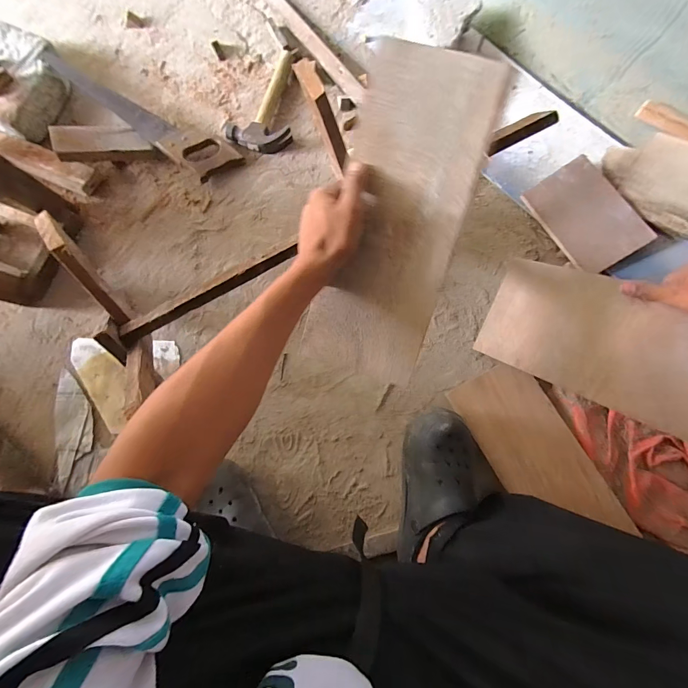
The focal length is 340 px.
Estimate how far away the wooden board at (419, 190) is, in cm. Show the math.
Edge pixels: (443, 48), (357, 373)
Actual size ≈ 38.0 cm
Size in pixels = √((443 − 357)² + (373 − 48)²) = 336 px
Distance from the camera = focal length × actual size ÷ size in pixels = 340 × 38.0 ÷ 336 = 38.5 cm
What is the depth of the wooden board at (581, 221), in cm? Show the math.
Edge pixels: (554, 172), (625, 259)
Actual size ≈ 20.5 cm
Size in pixels = √((625 − 554)² + (259 − 172)²) = 112 px
Distance from the camera = focal length × actual size ÷ size in pixels = 340 × 20.5 ÷ 112 = 62.2 cm
